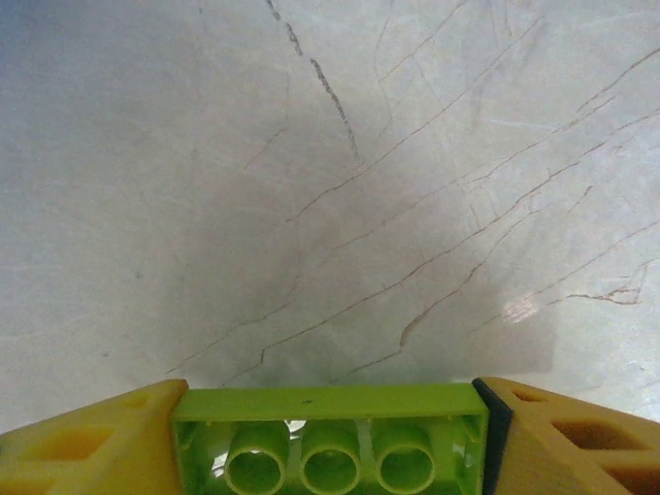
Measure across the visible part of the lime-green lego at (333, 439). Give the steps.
Real span ≈ 6.4 cm
Edges: (174, 439), (485, 439)
Span in the image = 485 − 174 = 311 px
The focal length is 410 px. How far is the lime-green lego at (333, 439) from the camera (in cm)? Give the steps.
Depth = focal length × real span / span in the image = 410 × 6.4 / 311 = 8.4 cm
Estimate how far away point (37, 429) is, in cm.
6.8
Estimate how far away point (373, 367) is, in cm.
10.2
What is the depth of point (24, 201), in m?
0.093
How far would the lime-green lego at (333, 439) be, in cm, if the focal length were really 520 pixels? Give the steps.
Depth = focal length × real span / span in the image = 520 × 6.4 / 311 = 10.7 cm
